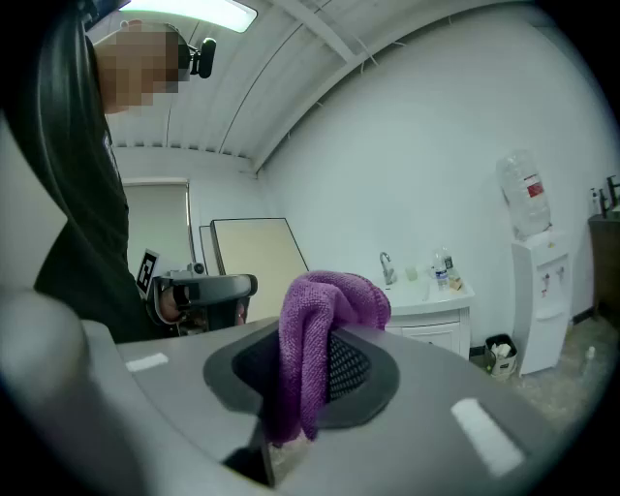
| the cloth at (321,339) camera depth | 79 mm |
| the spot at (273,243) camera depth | 1668 mm |
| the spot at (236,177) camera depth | 1969 mm |
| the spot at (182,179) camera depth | 1460 mm |
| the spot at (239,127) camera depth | 1460 mm |
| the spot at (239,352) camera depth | 56 mm |
